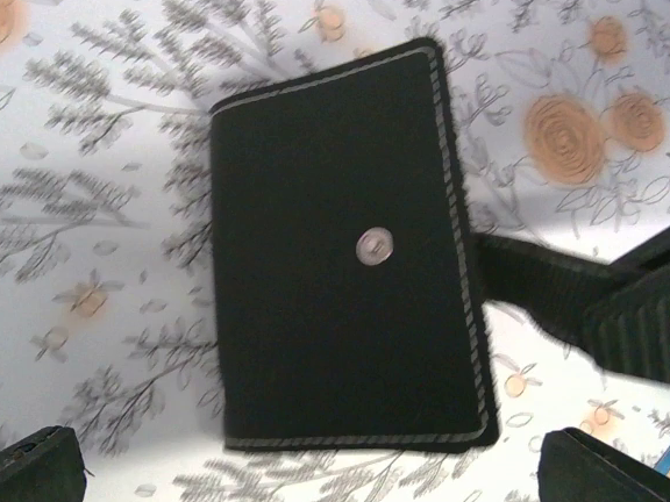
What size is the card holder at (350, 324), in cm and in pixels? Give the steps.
True span ≈ 10.2 cm
Edge pixels: (324, 72), (363, 447)
Span in the image = √((363 − 324)² + (447 − 72)²) = 377 px
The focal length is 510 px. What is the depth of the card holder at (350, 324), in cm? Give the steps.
Distance = focal length × true span ÷ span in the image = 510 × 10.2 ÷ 377 = 13.8 cm
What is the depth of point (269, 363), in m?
0.141
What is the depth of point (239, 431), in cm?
14.6
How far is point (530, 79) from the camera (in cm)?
20.5
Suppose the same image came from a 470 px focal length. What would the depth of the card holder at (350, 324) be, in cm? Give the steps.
Distance = focal length × true span ÷ span in the image = 470 × 10.2 ÷ 377 = 12.7 cm
